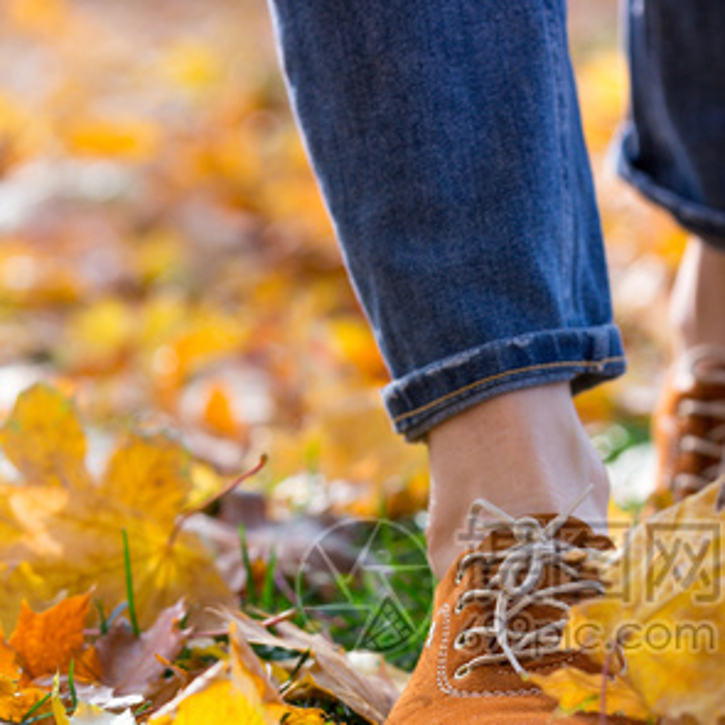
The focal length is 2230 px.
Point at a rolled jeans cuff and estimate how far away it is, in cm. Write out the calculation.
Position in the image: (502, 374)
Edge pixels: (387, 406), (620, 340)
Size in the image = sqrt((620 - 387)^2 + (406 - 340)^2) = 242 px
True size ≈ 11.4 cm
Distance from the camera = focal length * true size / size in the image = 2230 * 11.4 / 242 = 105.0 cm
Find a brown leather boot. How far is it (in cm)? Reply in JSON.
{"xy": [505, 652], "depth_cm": 103.7}
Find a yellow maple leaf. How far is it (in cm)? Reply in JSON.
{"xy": [721, 615], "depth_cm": 94.3}
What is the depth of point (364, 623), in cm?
123.9
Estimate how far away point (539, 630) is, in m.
1.04
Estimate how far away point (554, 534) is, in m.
1.04
